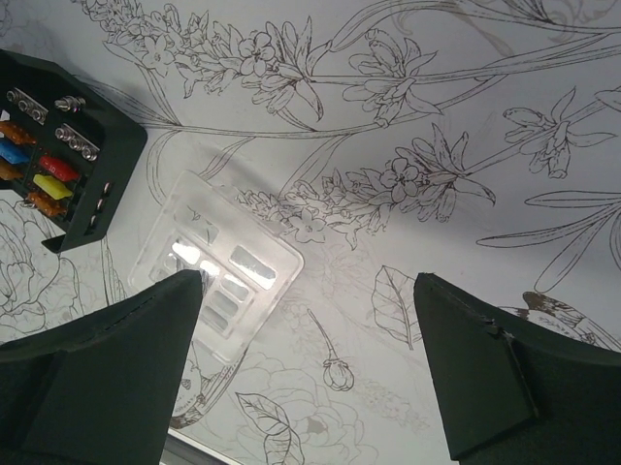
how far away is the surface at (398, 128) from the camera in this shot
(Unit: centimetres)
19.0 cm or so.
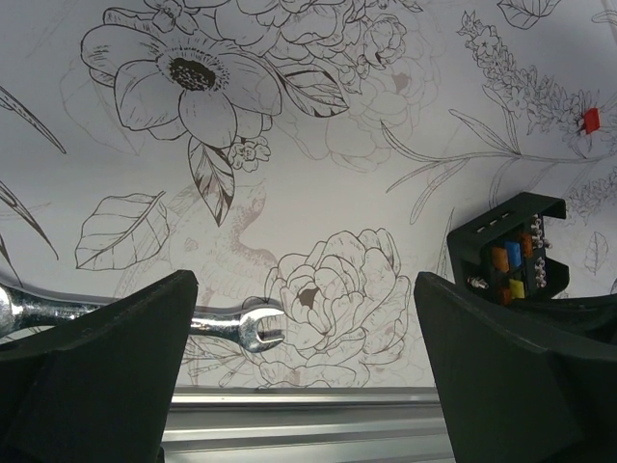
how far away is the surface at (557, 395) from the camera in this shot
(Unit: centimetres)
6.5 cm or so.
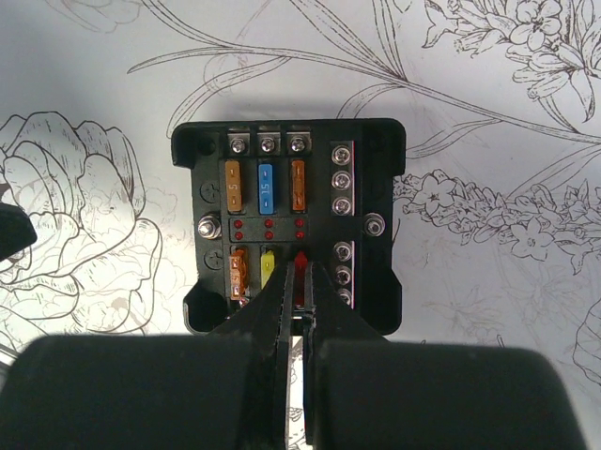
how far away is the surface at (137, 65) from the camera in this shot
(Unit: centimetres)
16.6 cm or so.
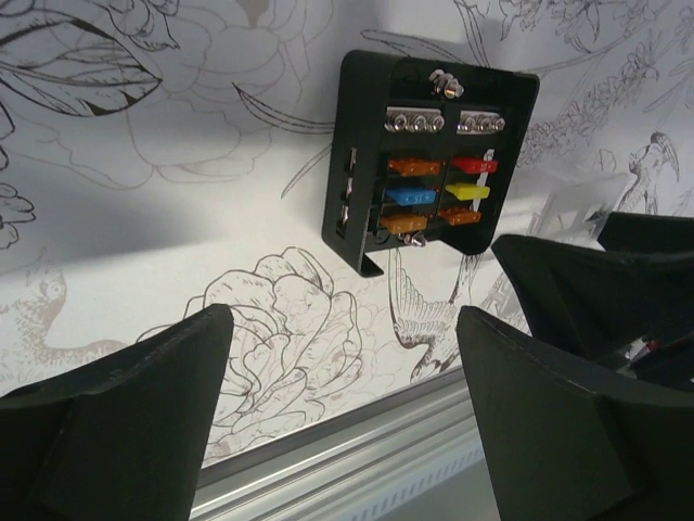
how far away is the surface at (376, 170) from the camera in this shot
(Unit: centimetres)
17.2 cm or so.
